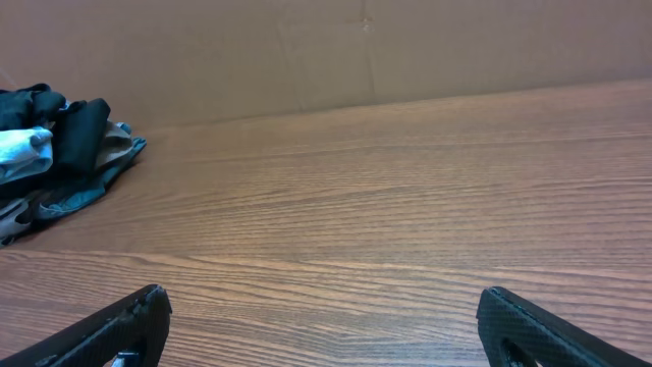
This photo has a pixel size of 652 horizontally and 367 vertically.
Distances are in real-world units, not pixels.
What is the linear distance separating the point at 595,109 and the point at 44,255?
30.44 inches

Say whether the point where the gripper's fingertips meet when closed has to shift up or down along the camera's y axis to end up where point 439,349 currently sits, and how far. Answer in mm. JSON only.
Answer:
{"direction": "down", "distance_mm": 86}

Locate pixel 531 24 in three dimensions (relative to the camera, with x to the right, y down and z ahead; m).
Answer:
(0.316, -0.238, 0.497)

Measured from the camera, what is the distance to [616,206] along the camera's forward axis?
12.17 inches

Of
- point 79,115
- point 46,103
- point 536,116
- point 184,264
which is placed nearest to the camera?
point 184,264

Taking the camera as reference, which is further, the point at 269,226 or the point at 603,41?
the point at 603,41

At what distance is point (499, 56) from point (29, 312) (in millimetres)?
718

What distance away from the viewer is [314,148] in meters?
0.526

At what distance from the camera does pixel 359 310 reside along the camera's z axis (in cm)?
27.7

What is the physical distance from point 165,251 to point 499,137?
1.487ft

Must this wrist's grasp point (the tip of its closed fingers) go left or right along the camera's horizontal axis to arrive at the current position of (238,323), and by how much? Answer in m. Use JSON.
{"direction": "left", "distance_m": 0.074}

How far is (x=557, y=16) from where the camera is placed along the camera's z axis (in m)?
0.484

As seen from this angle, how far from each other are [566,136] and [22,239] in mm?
768

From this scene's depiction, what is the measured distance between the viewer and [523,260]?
0.929ft

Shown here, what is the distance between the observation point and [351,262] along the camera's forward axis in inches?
12.65

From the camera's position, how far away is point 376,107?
0.602 metres

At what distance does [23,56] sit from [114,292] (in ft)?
2.208

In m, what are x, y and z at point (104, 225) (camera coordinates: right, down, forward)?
(-0.310, 0.062, 0.466)

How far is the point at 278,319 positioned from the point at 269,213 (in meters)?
0.152

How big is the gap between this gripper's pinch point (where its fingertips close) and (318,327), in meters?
0.196

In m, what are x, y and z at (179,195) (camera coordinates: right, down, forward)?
(-0.214, 0.020, 0.492)

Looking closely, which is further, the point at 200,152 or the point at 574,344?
the point at 200,152

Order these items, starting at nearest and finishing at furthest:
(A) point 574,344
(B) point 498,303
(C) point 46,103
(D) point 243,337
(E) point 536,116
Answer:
(A) point 574,344, (B) point 498,303, (D) point 243,337, (E) point 536,116, (C) point 46,103

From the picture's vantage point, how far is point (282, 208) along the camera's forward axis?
414mm

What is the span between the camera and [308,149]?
1.729 feet

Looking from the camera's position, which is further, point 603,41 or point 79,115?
point 79,115

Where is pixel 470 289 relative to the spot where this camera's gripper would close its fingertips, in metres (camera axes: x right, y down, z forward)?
(0.122, 0.054, 0.177)
